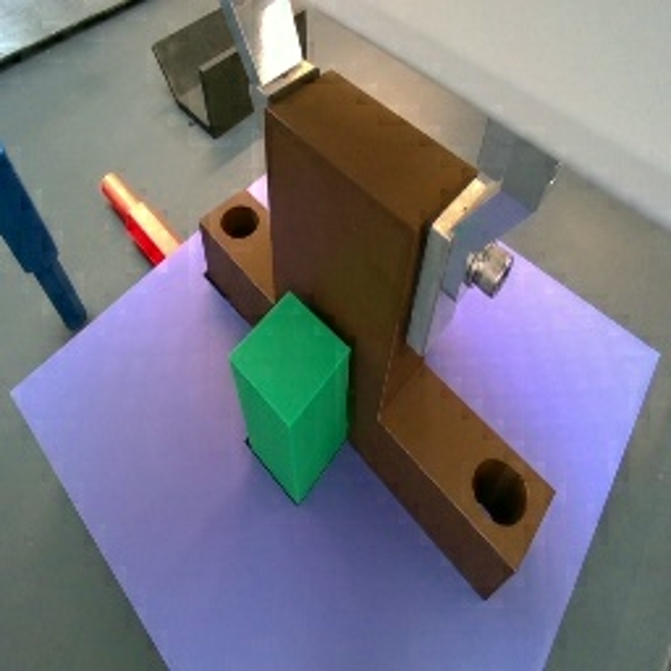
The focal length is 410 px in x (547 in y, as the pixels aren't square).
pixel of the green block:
(289, 381)
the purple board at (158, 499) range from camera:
0.173 m
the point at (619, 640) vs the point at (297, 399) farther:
the point at (619, 640)
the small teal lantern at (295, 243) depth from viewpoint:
can't see any small teal lantern
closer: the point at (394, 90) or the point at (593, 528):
the point at (593, 528)
